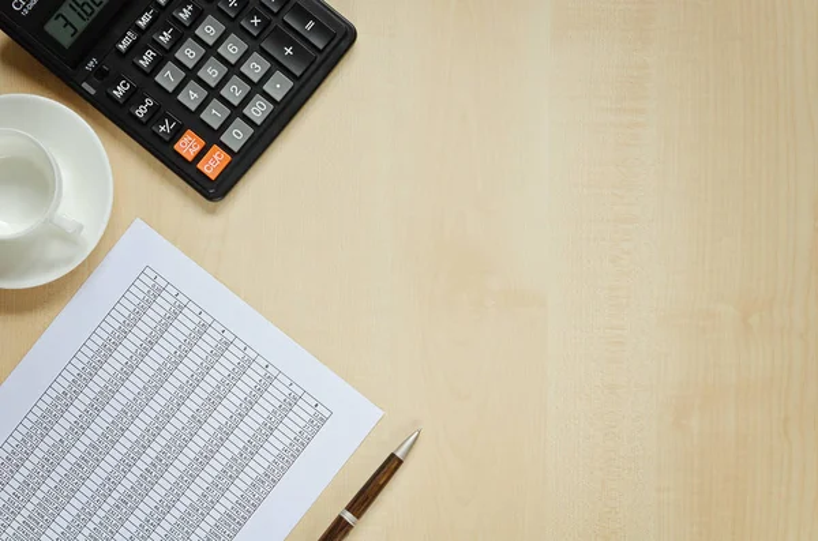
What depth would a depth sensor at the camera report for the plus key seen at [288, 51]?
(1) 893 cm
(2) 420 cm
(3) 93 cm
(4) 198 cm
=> (3) 93 cm
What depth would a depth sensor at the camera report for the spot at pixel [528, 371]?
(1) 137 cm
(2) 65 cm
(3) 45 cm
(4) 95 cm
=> (4) 95 cm
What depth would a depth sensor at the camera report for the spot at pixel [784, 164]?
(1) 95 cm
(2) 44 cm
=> (1) 95 cm
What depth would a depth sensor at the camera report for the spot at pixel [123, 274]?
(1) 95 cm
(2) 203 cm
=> (1) 95 cm
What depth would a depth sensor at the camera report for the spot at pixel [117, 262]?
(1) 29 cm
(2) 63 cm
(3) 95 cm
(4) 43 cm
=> (3) 95 cm
